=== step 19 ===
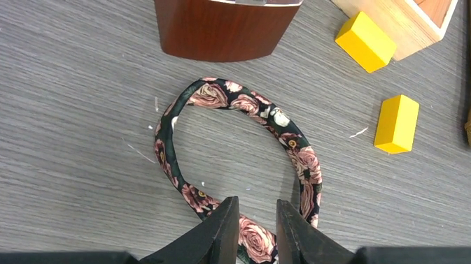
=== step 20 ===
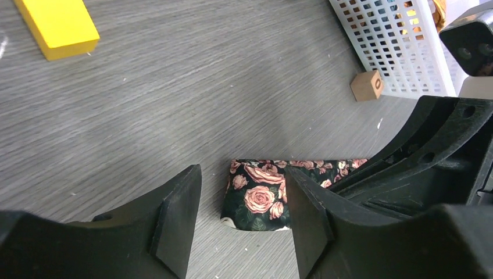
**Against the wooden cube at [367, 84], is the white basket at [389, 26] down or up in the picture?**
up

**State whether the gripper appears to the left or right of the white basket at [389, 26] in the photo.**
left

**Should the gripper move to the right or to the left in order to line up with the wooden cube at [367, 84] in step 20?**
right

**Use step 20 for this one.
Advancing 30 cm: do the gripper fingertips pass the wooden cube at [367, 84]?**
Yes.

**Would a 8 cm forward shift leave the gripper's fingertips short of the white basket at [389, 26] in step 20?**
Yes.

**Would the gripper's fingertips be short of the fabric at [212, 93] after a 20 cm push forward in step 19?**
No.

